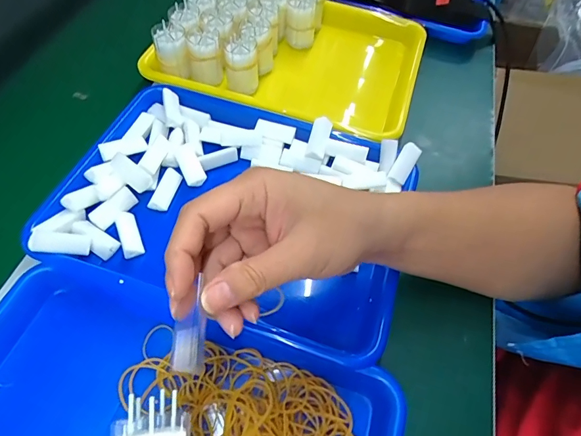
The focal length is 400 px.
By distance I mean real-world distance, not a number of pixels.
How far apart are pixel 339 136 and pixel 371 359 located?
0.798 ft

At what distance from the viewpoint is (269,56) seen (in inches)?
19.91

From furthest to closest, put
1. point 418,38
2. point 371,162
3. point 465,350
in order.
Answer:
point 418,38 > point 371,162 > point 465,350

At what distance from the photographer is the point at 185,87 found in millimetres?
474

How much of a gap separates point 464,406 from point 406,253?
0.166m

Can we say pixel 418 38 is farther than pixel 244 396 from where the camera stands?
Yes

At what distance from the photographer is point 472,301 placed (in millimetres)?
369

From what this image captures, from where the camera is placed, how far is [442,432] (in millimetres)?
353

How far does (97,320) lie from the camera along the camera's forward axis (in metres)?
0.339

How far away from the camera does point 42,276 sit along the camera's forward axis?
335 millimetres

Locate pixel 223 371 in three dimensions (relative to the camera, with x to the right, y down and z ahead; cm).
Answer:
(-5.5, 12.6, 32.6)

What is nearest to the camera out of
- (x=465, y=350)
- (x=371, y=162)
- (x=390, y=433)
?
(x=390, y=433)

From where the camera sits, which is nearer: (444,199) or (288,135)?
(444,199)

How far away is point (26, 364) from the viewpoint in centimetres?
32.2

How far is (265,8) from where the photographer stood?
50.0cm

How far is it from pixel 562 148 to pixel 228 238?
73.6 centimetres

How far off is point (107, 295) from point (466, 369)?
0.323 m

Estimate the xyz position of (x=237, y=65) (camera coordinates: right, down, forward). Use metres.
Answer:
(-0.062, -0.177, 0.465)

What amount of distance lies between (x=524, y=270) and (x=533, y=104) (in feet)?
1.498

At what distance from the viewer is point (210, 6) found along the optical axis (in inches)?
19.88

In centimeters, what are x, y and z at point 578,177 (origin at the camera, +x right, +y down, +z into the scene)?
(55.9, -7.9, 77.7)

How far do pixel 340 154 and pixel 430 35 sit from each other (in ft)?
0.903

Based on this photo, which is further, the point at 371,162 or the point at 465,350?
the point at 371,162
